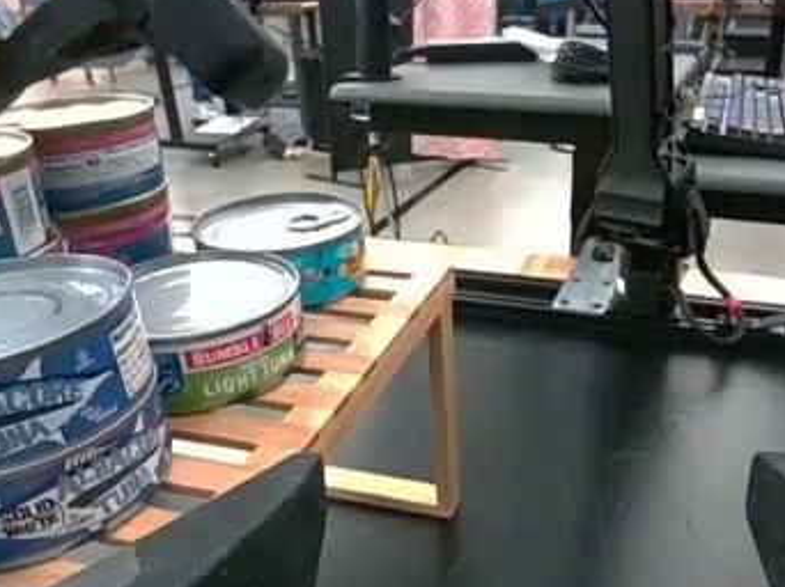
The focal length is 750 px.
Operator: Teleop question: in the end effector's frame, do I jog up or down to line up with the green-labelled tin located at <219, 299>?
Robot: down
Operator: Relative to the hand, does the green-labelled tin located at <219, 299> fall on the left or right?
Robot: left
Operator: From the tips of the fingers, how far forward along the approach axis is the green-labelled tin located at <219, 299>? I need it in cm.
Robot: 18.7
